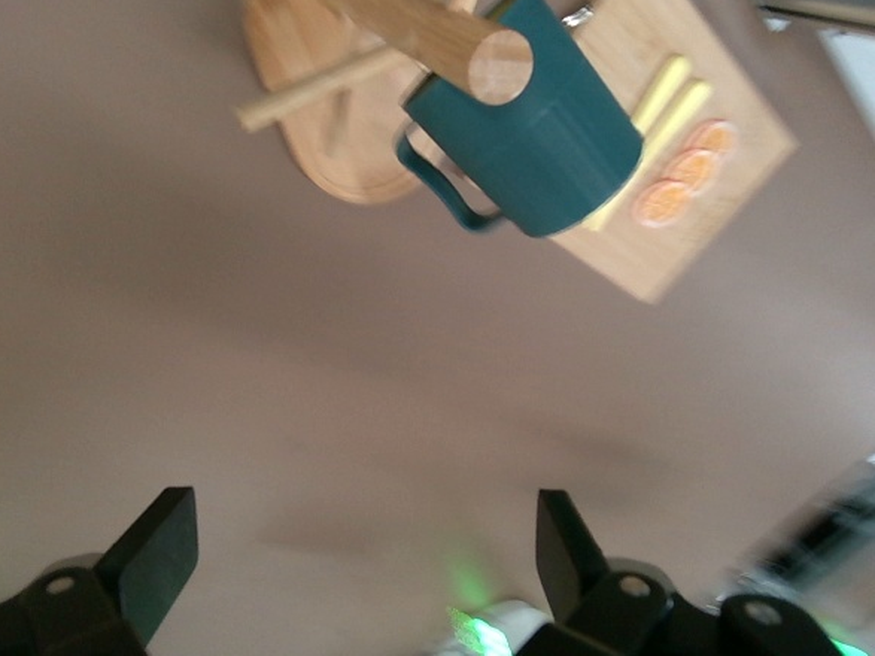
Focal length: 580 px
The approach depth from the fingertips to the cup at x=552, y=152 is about 10 cm.
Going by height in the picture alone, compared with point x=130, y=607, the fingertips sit higher.
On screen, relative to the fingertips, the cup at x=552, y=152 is higher.
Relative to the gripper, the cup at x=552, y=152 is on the right.
